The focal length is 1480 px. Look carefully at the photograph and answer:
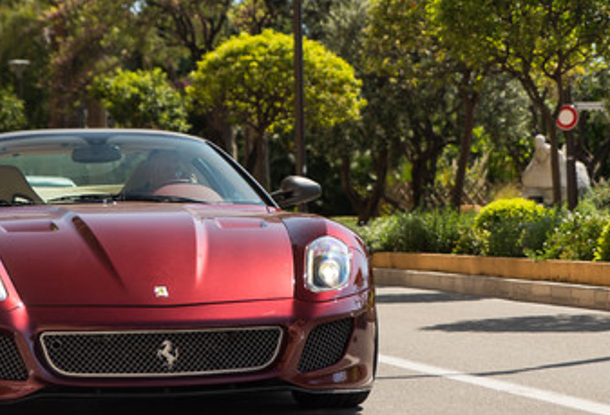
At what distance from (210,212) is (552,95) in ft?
113

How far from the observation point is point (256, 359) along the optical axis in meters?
6.29

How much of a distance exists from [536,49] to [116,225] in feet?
49.7

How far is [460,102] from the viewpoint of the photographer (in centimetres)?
3016

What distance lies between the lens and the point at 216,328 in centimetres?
617

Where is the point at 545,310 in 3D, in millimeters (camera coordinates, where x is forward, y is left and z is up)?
(14721, -2401, -1029)

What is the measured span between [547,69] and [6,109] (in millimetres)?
30442

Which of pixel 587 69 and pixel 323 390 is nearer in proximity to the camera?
pixel 323 390

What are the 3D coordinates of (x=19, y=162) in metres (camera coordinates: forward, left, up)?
(8.08, 1.56, 0.25)

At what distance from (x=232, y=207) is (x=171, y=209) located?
0.39 metres

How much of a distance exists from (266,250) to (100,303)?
2.72 feet

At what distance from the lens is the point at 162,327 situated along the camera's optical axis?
6.11 m

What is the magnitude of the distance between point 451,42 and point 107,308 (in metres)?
15.2

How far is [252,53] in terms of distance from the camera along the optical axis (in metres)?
29.8

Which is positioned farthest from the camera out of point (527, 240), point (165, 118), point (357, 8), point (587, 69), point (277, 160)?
point (277, 160)

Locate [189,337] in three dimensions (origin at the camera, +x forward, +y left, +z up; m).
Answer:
(6.19, 0.48, -0.54)

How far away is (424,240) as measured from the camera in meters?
22.4

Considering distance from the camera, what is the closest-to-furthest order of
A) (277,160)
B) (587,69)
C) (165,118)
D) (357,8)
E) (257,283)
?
(257,283)
(587,69)
(357,8)
(165,118)
(277,160)

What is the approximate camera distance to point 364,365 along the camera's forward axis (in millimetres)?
6649

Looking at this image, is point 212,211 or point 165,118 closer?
point 212,211

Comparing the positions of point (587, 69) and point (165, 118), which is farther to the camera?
point (165, 118)

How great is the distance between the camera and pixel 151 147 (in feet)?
25.9

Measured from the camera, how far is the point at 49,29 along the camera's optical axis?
46113mm
